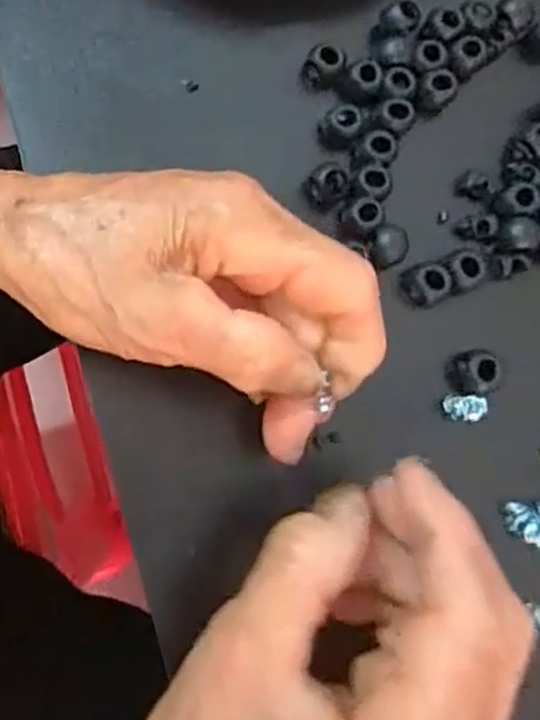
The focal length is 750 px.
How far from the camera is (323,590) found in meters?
0.221

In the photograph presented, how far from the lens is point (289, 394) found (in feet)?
0.787

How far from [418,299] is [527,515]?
0.081 meters

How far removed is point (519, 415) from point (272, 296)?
0.122m

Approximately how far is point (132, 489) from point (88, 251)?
12.5 cm

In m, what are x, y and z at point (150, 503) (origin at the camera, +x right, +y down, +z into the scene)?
(-0.048, 0.054, 0.302)

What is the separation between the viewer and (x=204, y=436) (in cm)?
30.6

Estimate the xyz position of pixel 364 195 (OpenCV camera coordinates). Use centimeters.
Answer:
(3.4, -6.3, 28.6)

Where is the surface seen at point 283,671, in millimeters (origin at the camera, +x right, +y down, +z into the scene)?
(1, 78, 215)

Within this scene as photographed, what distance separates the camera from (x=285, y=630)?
21.8 cm

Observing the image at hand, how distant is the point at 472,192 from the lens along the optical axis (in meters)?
0.305

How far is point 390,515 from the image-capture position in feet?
0.792

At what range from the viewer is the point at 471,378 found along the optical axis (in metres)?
0.288

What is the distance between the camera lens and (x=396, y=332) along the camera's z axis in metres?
0.311

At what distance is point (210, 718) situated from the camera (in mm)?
213
